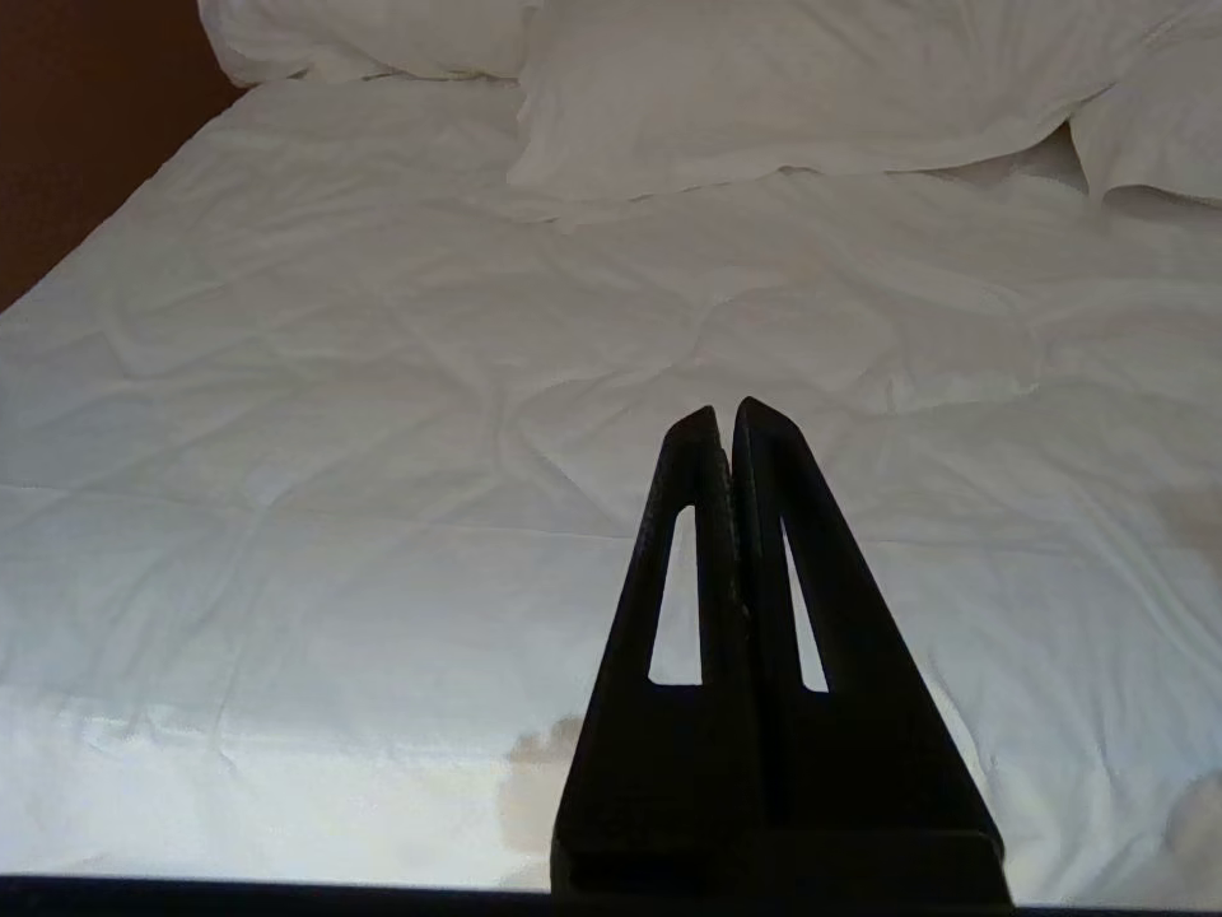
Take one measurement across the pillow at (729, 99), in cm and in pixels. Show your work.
Actual size ≈ 60.1 cm
Opposite edges: (526, 99), (1083, 99)
Apparent size = 1083 − 526 = 557 px
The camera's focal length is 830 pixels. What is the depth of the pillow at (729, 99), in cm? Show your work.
Depth = focal length × actual size / apparent size = 830 × 60.1 / 557 = 89.6 cm
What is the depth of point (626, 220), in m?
0.867
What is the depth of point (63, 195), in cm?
172.9
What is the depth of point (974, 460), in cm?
60.1
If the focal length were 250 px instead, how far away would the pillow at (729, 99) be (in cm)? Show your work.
Depth = focal length × actual size / apparent size = 250 × 60.1 / 557 = 27.0 cm
